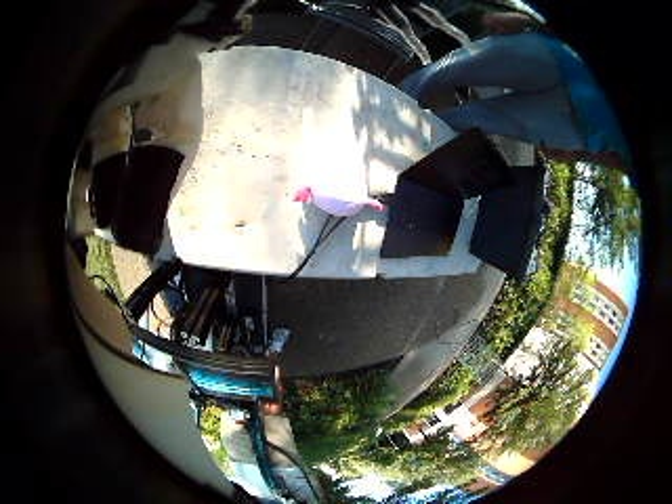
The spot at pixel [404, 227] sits 47 cm from the camera.
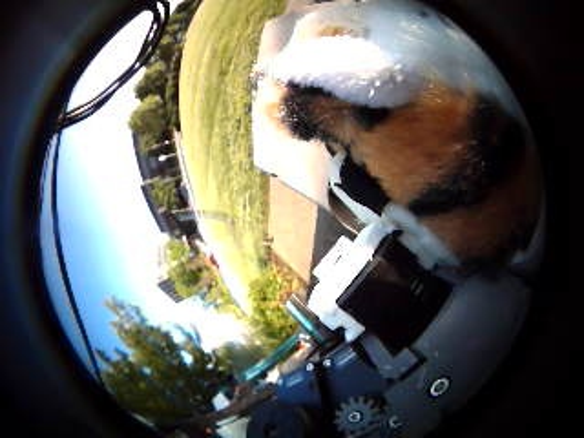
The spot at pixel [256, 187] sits 172 cm from the camera.
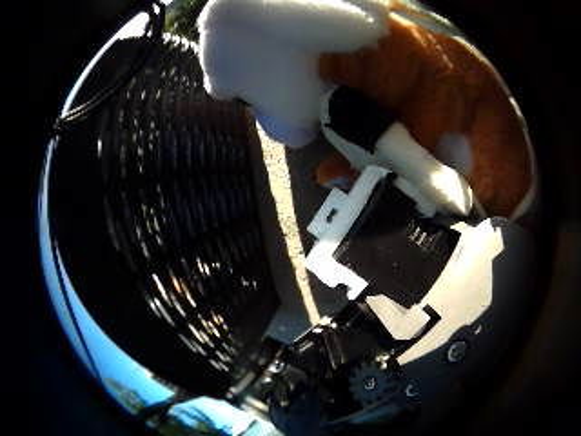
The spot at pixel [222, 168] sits 8 cm from the camera.
